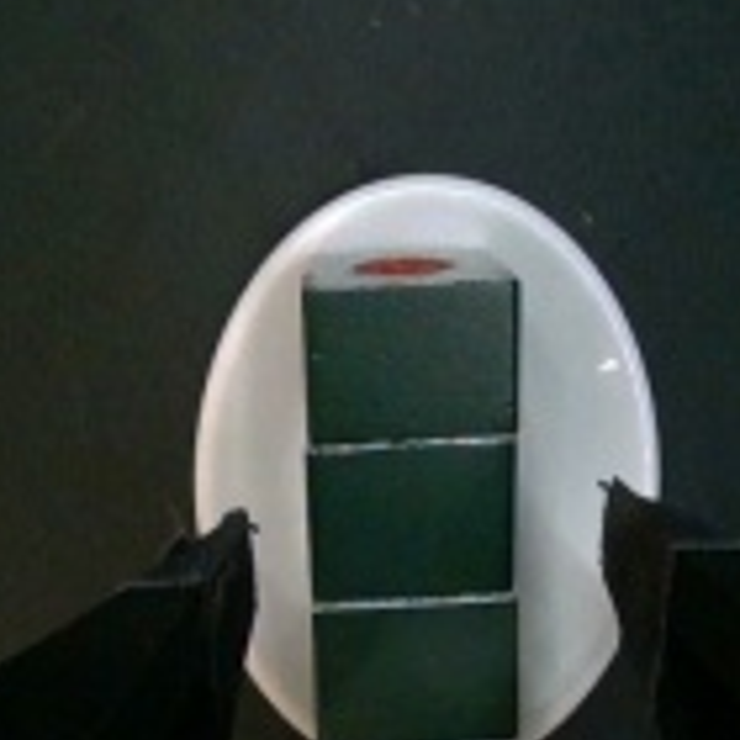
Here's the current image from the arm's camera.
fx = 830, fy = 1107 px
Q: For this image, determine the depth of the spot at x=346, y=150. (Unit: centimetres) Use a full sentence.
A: Relative to the camera, the spot at x=346, y=150 sits at a depth of 16.1cm.
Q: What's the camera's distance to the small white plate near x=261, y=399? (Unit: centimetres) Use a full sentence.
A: Relative to the camera, the small white plate near x=261, y=399 sits at a depth of 15.2cm.
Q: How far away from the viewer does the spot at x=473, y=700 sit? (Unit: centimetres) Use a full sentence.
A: Relative to the camera, the spot at x=473, y=700 sits at a depth of 11.6cm.
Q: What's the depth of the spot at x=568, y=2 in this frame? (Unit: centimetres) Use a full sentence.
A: From the viewpoint of this photo, the spot at x=568, y=2 is 15.8cm away.
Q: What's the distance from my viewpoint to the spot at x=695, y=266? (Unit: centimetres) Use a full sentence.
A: Looking through the camera, the spot at x=695, y=266 is about 15.9cm away.
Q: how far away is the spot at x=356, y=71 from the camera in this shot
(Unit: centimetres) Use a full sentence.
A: From the viewpoint of this photo, the spot at x=356, y=71 is 16.0cm away.
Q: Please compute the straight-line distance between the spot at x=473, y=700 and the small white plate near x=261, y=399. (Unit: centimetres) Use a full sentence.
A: The spot at x=473, y=700 and the small white plate near x=261, y=399 are 5.9cm apart.
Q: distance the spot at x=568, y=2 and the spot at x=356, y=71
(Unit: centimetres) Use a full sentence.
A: Between the spot at x=568, y=2 and the spot at x=356, y=71, the distance is 4.1cm.
